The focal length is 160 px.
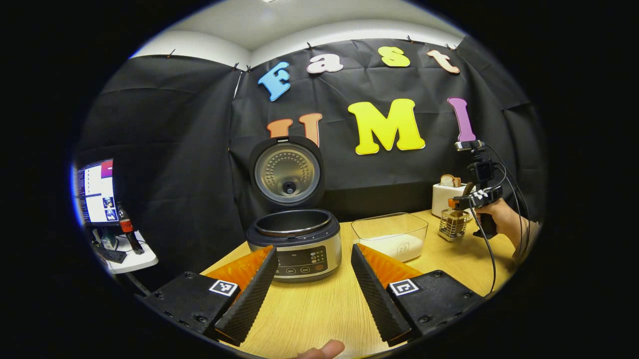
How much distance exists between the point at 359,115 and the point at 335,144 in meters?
0.20

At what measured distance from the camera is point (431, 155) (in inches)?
22.98

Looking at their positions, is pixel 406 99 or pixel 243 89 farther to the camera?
pixel 243 89

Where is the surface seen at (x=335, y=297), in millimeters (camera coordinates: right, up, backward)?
(32, -254, -221)

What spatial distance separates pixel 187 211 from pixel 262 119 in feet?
2.40

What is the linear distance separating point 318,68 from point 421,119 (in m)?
0.65

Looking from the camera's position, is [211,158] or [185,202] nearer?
[185,202]

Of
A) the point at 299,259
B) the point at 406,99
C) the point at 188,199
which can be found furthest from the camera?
the point at 188,199

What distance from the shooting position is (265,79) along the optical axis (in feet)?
2.61

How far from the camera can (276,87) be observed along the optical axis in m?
0.79

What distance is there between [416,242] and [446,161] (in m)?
0.53

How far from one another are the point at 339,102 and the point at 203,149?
2.607 ft

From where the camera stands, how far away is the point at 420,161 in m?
0.61

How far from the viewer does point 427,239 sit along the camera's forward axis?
385 millimetres

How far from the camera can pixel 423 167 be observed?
2.008 feet

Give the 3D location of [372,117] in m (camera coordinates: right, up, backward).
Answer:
(0.247, 0.329, -0.647)

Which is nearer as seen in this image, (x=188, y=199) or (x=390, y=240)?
(x=390, y=240)

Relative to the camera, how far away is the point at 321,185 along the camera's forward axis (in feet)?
1.51

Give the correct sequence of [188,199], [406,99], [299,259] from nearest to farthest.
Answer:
1. [299,259]
2. [406,99]
3. [188,199]

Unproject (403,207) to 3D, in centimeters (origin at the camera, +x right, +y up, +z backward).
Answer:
(42.0, -15.1, -69.0)

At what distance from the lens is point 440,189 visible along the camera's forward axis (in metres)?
0.52

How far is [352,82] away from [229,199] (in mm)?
1001

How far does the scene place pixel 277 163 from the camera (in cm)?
44.1
